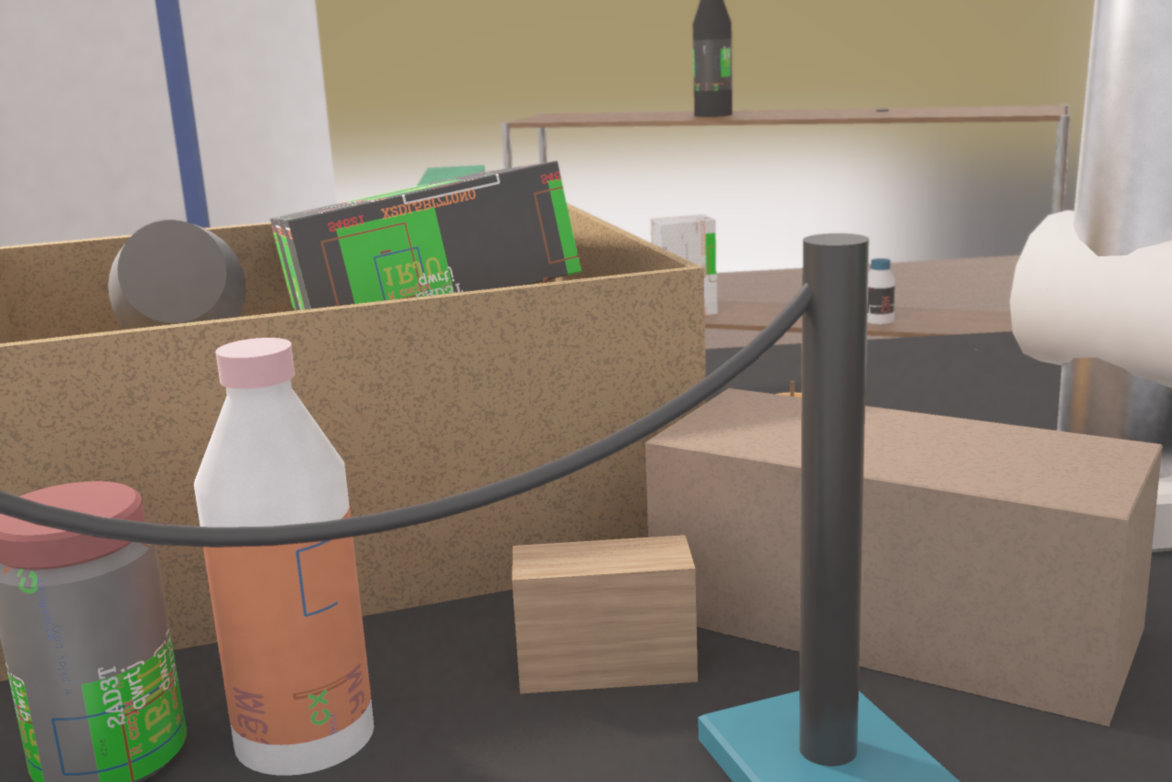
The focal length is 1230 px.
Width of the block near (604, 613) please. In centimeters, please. 8.4 cm
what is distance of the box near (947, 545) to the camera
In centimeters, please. 54.9 cm
